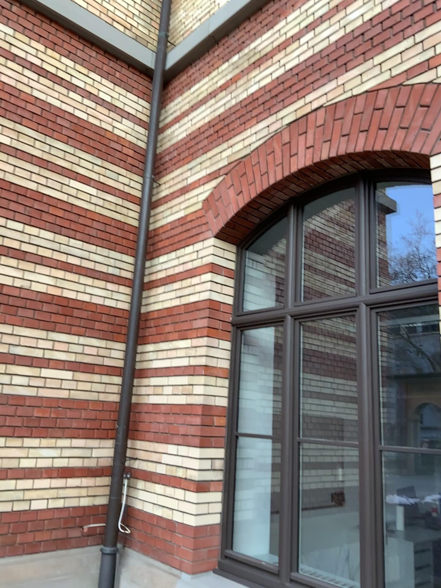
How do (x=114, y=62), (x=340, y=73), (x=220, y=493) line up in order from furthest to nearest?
(x=114, y=62) > (x=220, y=493) > (x=340, y=73)

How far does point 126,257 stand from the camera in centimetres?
425

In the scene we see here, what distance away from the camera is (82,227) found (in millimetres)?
4066

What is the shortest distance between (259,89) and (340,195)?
1.04 m

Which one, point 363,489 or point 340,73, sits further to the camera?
point 340,73

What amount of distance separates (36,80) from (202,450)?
10.4 ft

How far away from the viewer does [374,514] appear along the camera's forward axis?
2600 millimetres

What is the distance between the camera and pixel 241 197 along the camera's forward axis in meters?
3.57

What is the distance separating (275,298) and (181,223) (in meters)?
1.01

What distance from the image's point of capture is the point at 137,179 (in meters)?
4.48

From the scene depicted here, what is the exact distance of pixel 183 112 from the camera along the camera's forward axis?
14.7 ft

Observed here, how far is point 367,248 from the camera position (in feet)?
9.67

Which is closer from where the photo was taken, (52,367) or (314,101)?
(314,101)

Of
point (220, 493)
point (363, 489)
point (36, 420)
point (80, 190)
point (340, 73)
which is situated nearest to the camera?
point (363, 489)

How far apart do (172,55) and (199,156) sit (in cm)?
132

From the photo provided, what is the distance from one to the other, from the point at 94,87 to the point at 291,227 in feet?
7.44

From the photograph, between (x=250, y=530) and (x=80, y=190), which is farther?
(x=80, y=190)

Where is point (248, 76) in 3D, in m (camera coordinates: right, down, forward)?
(0.22, -1.65, 3.81)

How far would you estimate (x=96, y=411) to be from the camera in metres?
3.85

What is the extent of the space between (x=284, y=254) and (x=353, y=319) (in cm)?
74

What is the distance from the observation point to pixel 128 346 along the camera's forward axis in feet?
13.1

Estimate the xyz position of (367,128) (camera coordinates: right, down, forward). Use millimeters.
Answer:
(851, -915, 2814)

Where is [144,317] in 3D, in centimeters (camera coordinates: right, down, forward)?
(-62, 24, 406)
